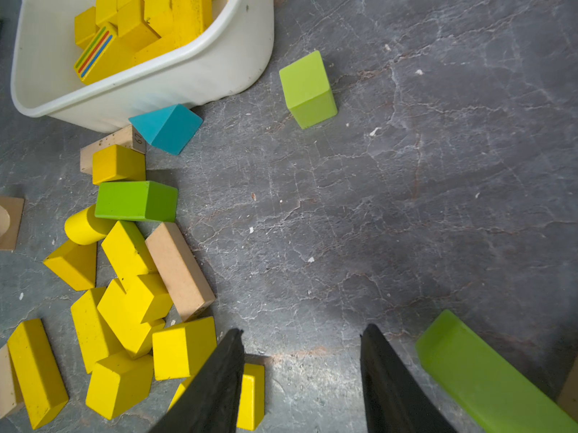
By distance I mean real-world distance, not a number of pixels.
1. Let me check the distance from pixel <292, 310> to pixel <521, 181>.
16.0 centimeters
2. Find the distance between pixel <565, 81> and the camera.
13.2 centimeters
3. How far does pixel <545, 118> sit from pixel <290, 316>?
19.5 centimeters
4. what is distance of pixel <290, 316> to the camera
17.5 centimeters
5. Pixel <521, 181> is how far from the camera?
13.5 centimeters
